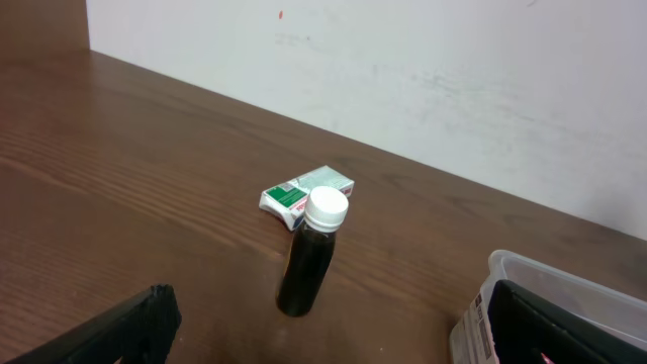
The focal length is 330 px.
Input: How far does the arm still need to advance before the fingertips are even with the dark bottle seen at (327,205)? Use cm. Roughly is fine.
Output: Roughly 13 cm.
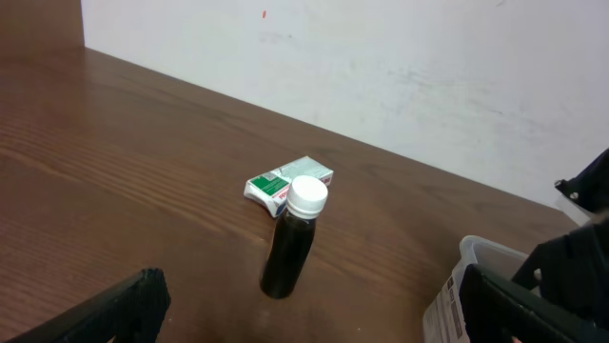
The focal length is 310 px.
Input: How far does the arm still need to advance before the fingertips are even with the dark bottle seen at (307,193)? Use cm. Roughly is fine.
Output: Roughly 13 cm.
